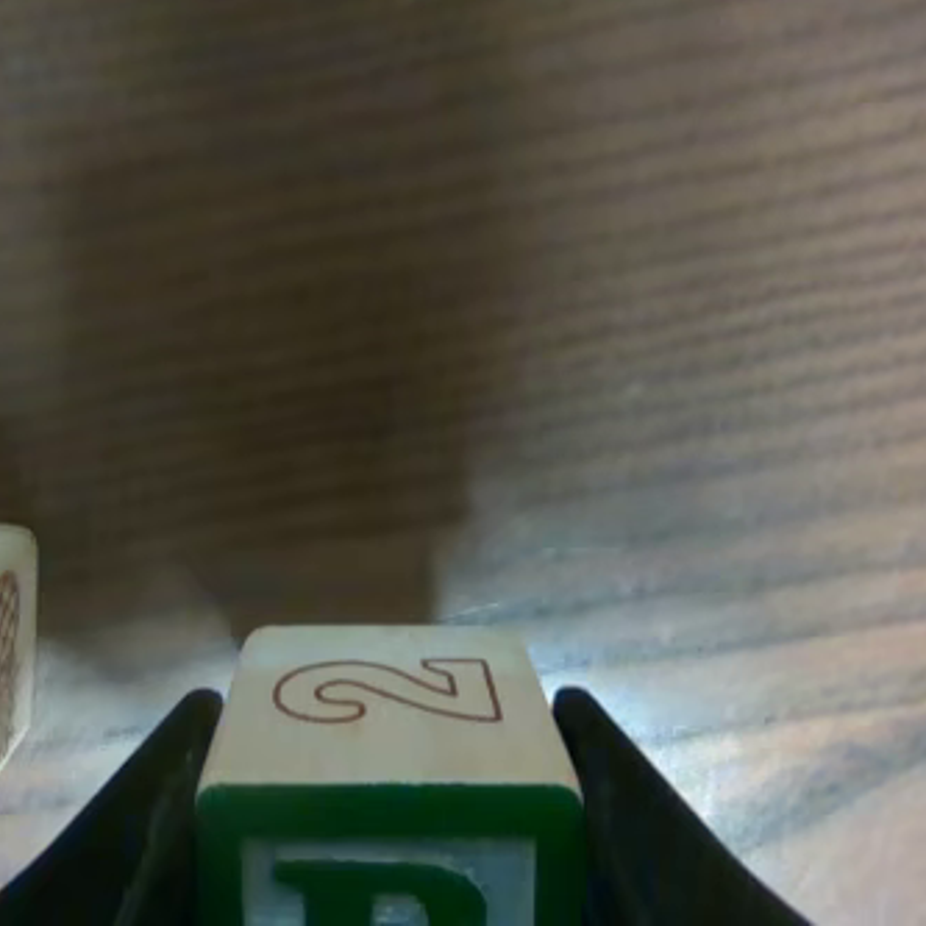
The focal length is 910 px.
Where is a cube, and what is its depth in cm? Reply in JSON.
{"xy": [385, 788], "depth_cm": 6.8}
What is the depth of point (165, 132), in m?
0.113
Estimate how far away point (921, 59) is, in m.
0.117
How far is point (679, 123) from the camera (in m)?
0.116
